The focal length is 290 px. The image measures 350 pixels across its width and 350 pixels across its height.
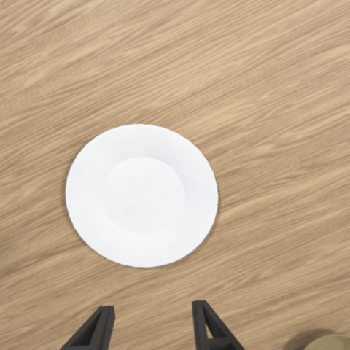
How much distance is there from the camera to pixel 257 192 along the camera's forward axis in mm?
342

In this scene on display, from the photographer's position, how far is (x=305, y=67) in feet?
0.997

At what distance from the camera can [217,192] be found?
343 mm

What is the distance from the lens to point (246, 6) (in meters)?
0.290

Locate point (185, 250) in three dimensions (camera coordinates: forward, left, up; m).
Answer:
(0.348, -0.013, -0.090)

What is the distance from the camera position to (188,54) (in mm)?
302

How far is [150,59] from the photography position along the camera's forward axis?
0.304 m

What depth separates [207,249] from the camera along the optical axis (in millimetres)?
363

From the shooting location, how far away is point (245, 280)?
0.374 m

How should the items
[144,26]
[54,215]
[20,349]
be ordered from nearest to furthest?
[144,26] < [54,215] < [20,349]

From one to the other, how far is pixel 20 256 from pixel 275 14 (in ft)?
1.319

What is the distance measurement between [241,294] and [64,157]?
27.9cm

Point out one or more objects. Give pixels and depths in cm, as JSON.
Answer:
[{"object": "plate", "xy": [141, 195], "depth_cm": 34.1}]

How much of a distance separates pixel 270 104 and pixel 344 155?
4.16 inches

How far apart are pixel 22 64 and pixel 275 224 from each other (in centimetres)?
33.4

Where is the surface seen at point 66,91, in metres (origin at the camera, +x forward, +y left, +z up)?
(0.314, 0.116, 0.089)

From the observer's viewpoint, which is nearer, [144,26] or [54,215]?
[144,26]
